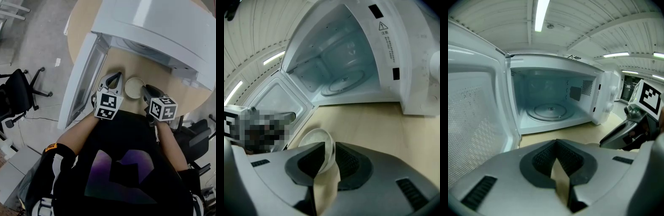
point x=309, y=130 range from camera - 24.1 centimetres
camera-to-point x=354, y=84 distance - 20.4 centimetres
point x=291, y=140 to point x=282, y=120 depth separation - 12.1 centimetres
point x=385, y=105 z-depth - 14.1 centimetres
